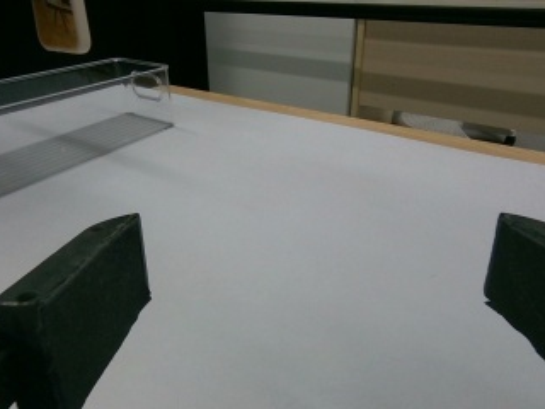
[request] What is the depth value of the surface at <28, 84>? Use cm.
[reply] The surface at <28, 84> sits about 40.0 cm away.
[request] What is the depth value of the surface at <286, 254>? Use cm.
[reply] The surface at <286, 254> sits about 25.6 cm away.
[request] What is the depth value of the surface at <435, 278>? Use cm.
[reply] The surface at <435, 278> sits about 23.1 cm away.
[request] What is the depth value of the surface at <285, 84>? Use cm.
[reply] The surface at <285, 84> sits about 165.3 cm away.
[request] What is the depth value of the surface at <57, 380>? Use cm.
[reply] The surface at <57, 380> sits about 6.1 cm away.
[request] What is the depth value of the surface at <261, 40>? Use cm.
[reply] The surface at <261, 40> sits about 162.3 cm away.
